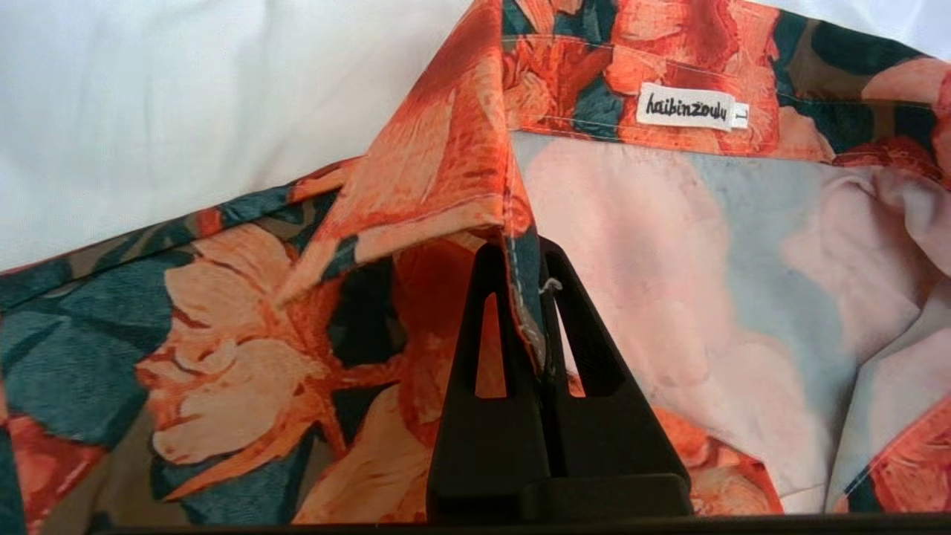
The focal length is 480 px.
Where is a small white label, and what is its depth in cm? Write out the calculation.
Pixel: (686, 107)
Opposite edges: (691, 127), (694, 89)
Span in the image = √((694 − 691)² + (127 − 89)²) = 38 px
True span ≈ 1.4 cm
Depth = focal length × true span / span in the image = 480 × 1.4 / 38 = 17.7 cm
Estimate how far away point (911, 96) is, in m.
0.19
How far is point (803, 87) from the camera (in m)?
0.20
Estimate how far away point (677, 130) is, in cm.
18.3
